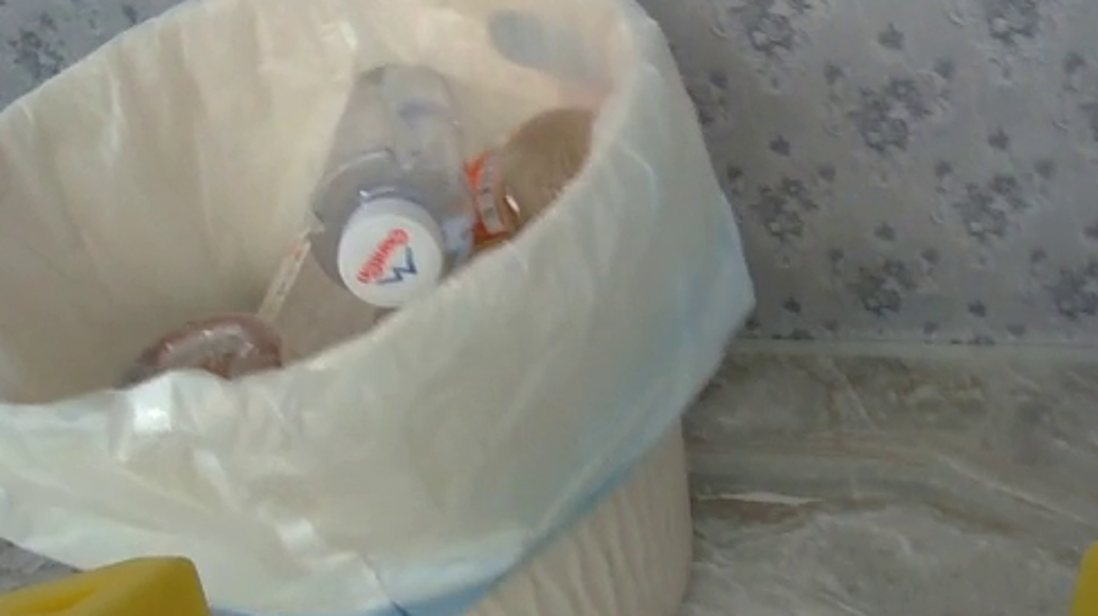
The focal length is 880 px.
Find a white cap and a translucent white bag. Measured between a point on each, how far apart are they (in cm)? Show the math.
White cap: pixel (390, 248), depth ≈ 27.3 cm
Translucent white bag: pixel (390, 470), depth ≈ 21.9 cm
Gap in the image plane ≈ 5.8 cm
Depth gap = 27.3 − 21.9 = 5.4 cm
Total distance = √(gap in the image plane² + depth gap²) = √(5.8² + 5.4²) = 7.9 cm
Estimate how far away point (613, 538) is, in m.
0.34
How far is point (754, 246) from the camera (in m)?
0.55
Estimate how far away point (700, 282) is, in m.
0.27
